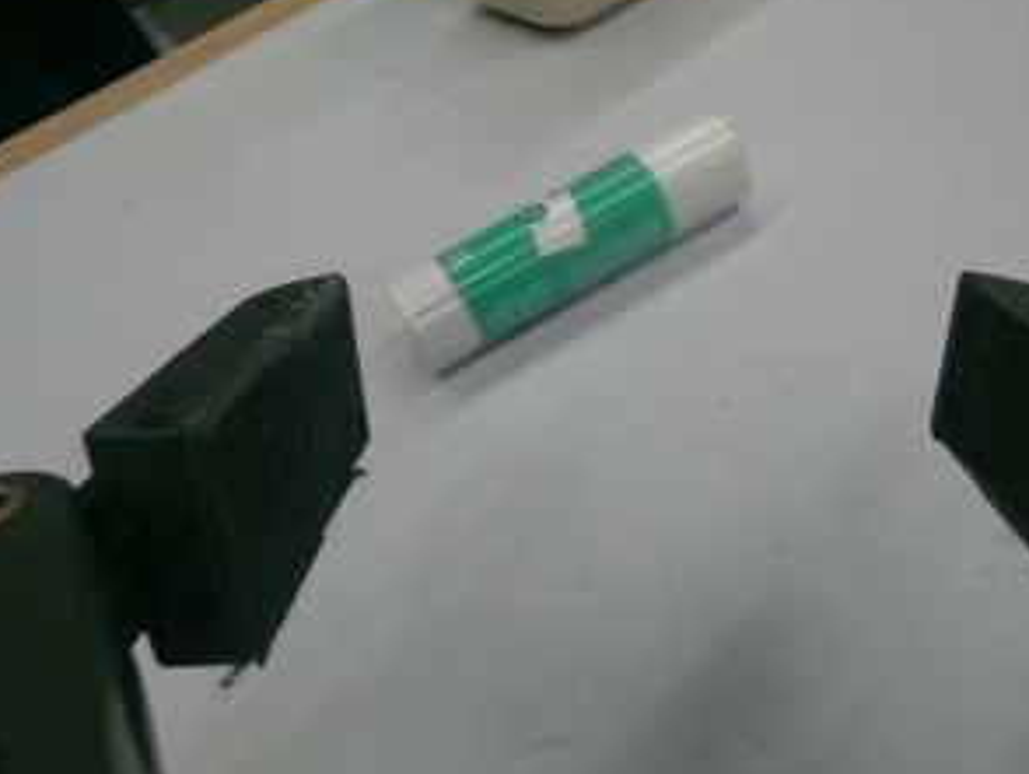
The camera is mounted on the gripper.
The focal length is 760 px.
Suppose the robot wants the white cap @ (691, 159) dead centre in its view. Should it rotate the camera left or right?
right
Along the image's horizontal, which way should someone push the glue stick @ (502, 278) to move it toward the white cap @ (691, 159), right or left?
right
